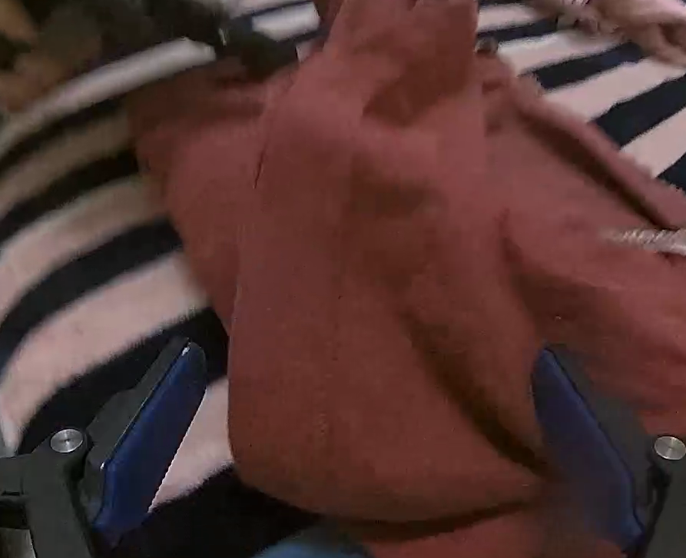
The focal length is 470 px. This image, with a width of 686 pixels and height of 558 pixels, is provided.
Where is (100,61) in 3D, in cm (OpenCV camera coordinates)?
(-19.7, -16.6, 31.3)

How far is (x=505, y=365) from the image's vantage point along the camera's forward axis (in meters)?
0.129

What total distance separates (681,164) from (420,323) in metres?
0.232

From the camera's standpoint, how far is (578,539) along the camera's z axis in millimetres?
111

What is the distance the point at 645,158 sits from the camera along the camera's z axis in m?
0.242

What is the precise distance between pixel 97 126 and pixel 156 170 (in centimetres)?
9.6

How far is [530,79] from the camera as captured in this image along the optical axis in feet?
0.970

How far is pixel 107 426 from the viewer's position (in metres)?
0.081

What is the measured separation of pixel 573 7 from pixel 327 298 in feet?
1.195

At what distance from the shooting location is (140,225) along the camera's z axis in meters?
0.211

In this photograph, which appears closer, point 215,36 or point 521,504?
point 521,504

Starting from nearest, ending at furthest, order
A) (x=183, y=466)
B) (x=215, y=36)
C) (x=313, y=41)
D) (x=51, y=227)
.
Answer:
(x=183, y=466) → (x=215, y=36) → (x=51, y=227) → (x=313, y=41)

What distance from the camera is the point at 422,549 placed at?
0.121m

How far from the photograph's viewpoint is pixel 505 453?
0.412 feet

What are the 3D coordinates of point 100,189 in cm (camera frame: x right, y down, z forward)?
(-13.2, -4.5, 22.8)

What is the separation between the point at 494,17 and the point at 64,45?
35.6 cm

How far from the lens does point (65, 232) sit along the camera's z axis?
21.1 centimetres

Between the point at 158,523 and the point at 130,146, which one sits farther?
the point at 130,146

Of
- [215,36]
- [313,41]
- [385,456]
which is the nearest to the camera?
[385,456]

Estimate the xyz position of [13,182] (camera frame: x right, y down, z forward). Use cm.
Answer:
(-20.8, -5.3, 24.0)

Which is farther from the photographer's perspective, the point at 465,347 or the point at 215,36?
the point at 215,36

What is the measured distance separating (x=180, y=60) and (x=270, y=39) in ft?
0.487

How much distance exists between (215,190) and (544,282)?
13.3cm
